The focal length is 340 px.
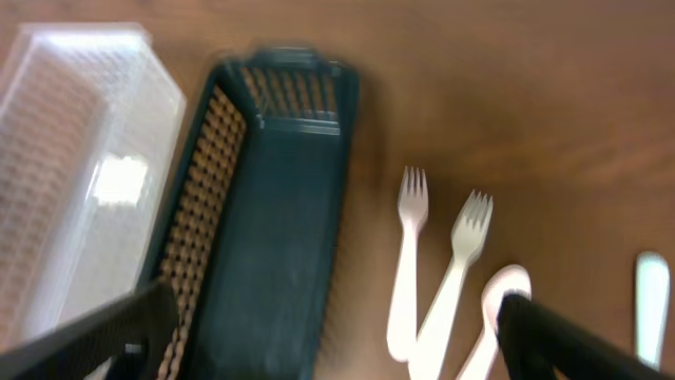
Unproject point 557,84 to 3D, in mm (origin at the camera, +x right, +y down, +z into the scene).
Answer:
(220, -102, 335)

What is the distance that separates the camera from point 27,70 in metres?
0.319

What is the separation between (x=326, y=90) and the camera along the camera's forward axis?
29.3 centimetres

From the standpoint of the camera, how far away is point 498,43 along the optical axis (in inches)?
14.04

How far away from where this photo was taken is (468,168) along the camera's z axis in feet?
1.043

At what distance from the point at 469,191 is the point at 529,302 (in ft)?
0.793

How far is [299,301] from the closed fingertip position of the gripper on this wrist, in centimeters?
21.4

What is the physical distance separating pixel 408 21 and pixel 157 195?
0.325 metres

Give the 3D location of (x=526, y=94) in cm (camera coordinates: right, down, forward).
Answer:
(19.0, -9.3, 33.5)

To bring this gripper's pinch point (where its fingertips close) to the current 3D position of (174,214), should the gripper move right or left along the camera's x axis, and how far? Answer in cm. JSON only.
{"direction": "left", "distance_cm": 11.8}

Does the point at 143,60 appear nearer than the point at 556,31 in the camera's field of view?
Yes

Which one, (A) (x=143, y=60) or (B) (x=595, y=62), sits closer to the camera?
(A) (x=143, y=60)

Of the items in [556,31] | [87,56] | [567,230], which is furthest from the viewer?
[556,31]

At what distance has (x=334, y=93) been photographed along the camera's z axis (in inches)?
11.61

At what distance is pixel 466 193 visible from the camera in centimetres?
31.1

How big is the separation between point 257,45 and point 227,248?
23.0cm

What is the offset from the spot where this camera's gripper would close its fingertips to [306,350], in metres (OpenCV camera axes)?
(-0.022, 0.095, 0.178)

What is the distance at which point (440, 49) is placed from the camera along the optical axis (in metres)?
0.362

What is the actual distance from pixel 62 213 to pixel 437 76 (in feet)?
1.346

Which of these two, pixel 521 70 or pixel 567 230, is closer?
pixel 567 230

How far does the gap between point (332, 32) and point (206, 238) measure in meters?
0.260

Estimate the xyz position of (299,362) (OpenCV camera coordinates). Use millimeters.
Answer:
(-29, 144, 283)

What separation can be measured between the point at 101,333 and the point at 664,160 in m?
0.414

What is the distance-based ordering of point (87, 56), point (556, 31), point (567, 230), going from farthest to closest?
point (556, 31) → point (87, 56) → point (567, 230)

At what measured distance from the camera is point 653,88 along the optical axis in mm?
323

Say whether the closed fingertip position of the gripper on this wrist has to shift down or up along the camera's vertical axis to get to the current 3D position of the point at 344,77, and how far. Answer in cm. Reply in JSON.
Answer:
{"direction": "up", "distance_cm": 12.3}

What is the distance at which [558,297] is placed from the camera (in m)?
0.276
